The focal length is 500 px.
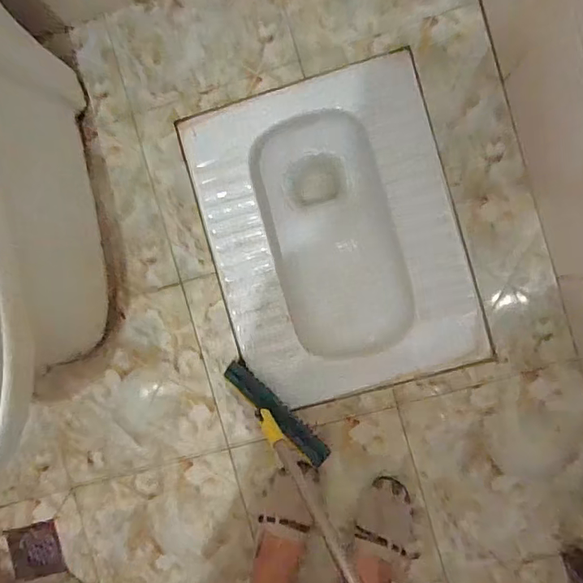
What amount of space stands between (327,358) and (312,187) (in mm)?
352

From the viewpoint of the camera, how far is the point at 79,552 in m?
0.913

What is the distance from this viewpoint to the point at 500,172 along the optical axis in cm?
81.6

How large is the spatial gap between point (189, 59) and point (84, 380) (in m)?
0.589

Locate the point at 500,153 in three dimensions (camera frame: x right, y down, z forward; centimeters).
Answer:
(33.6, -22.3, 81.2)

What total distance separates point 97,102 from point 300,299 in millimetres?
493

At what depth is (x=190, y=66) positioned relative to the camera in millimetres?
870

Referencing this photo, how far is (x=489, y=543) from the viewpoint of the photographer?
0.839 meters

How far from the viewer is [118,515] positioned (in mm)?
894

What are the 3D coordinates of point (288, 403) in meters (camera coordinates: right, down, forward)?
(-0.005, 0.190, 0.853)

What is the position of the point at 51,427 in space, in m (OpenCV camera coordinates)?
(-0.427, 0.242, 0.899)

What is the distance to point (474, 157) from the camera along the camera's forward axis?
32.32 inches

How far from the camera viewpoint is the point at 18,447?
890 mm

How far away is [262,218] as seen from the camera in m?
0.872

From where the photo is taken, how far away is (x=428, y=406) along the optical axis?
847 mm

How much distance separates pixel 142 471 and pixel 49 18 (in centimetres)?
78.1

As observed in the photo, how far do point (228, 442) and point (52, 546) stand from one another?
0.379m

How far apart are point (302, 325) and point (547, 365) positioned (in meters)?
0.403
